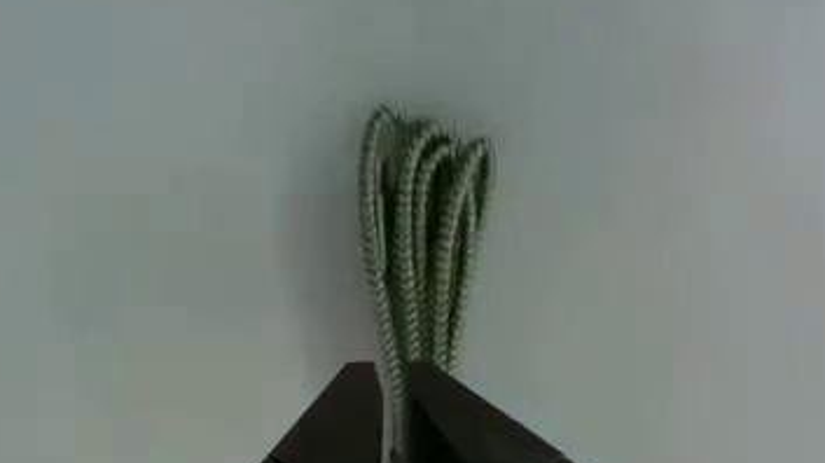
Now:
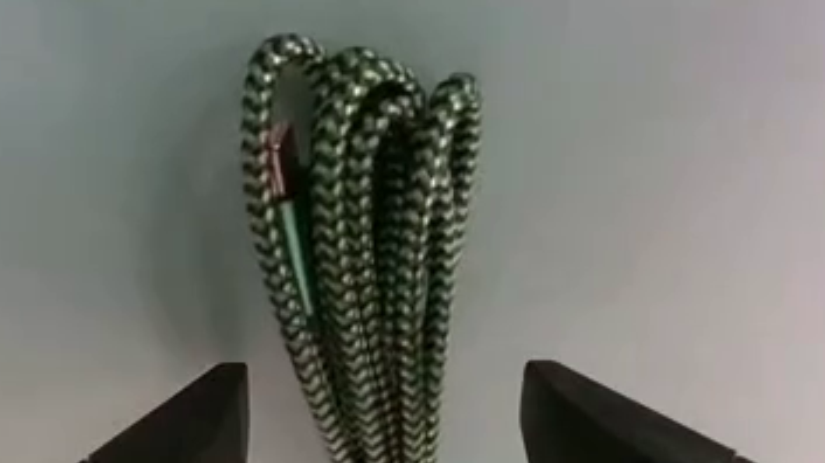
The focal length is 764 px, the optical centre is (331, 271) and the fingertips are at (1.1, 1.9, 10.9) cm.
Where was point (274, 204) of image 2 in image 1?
[374, 203]
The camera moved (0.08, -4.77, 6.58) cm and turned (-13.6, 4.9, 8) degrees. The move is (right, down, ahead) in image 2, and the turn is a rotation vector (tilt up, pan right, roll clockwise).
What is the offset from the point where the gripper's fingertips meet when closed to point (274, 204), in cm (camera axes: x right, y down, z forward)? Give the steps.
Same point in image 1: (374, 203)
Lens distortion: small
Without the rotation = (374, 203) rotated by (13.6, -4.9, -8) degrees = (286, 12)
Parallax in y = 12 - 204 = -192 px
Pixels from centre = 12 - 271 = -259 px
Depth = (focal length * move down - pixels from centre * move ahead) / parallax = (764 * (-4.77) - (-259) * 6.58) / (-192) = (-3644.28 - (-1704.22)) / (-192) = -1940.06 / (-192) = 10.1 cm
Right of the camera = (x - centre x) * depth / focal length = (274 - 331) * 10.1 / 764 = -0.8 cm
Down from the camera = (y - centre y) * depth / focal length = (204 - 271) * 10.1 / 764 = -0.9 cm
From the fingertips = (right, down, depth) - fingertips = (-0.8, -0.9, 10.1) - (1.1, 1.9, 10.9) = (-1.9, -2.8, -0.8) cm
Is that point where the fingertips would close? no
